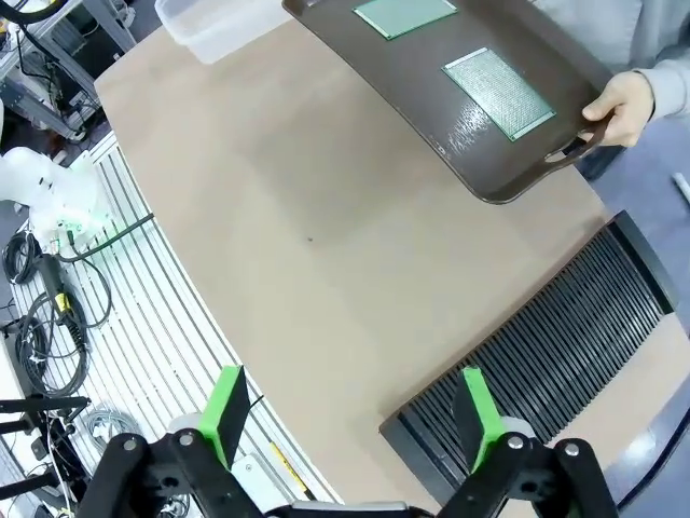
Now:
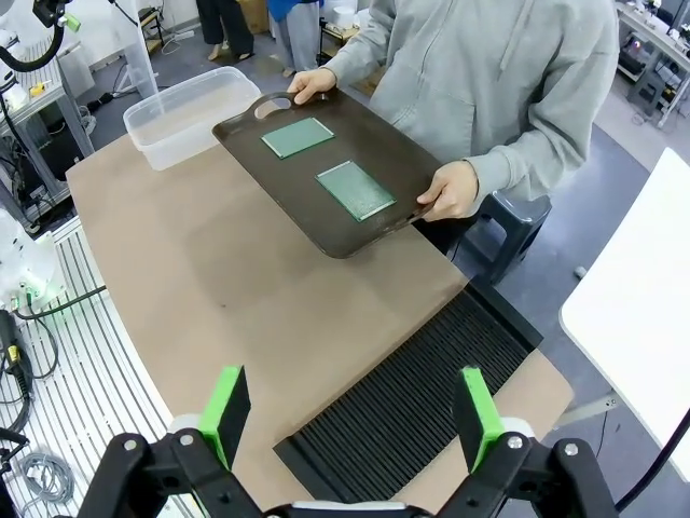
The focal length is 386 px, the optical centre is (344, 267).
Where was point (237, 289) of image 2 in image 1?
[326, 216]
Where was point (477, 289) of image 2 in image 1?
[620, 228]
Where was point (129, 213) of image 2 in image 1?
[176, 122]
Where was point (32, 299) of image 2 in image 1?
[75, 235]
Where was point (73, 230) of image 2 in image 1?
[113, 145]
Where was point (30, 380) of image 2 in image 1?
[84, 330]
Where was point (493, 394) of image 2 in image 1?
[623, 360]
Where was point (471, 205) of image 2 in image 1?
[638, 132]
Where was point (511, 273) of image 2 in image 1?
[609, 169]
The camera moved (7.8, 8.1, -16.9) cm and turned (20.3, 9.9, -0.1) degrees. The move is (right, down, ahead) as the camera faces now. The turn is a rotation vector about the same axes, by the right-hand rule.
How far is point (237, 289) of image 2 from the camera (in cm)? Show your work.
Match in image 1: (326, 216)
Lens distortion: small
Without the rotation = (326, 216) rotated by (-20.3, -9.9, 0.1) degrees = (256, 355)
Shift in y = 355 - 289 = 66 px
Pixels from centre = 355 - 267 = 88 px
Depth = (focal length · move down - pixels from centre · move ahead) / shift = (386 · 8.1 - 88 · (-16.9)) / 66 = (3126.6 - (-1487.2)) / 66 = 4613.8 / 66 = 69.9 cm
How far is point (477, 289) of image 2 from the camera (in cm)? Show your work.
Match in image 1: (620, 228)
Lens distortion: too large to triangulate
Depth ≈ 69.5 cm
